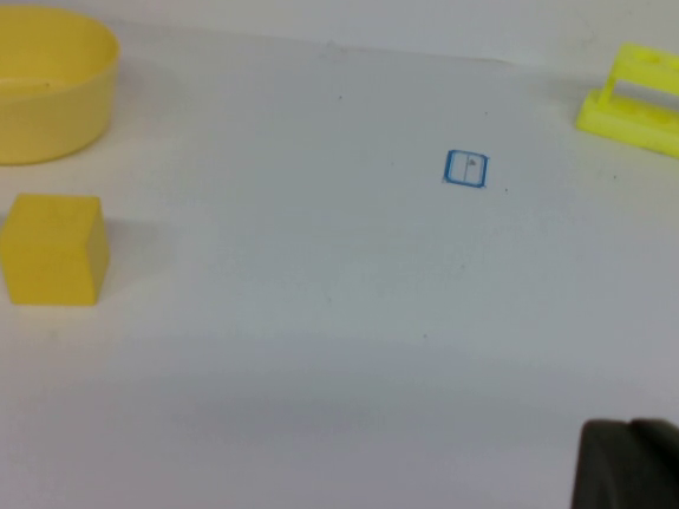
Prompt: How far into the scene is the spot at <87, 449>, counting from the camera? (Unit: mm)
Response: 274

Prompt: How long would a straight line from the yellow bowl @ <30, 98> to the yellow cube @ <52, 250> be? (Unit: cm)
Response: 11.0

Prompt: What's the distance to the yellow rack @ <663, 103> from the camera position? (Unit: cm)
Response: 52.2

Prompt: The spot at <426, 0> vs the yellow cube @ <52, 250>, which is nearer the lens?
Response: yellow cube @ <52, 250>

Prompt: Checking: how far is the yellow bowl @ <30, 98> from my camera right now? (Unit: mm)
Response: 373

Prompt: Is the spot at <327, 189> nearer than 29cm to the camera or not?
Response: No.

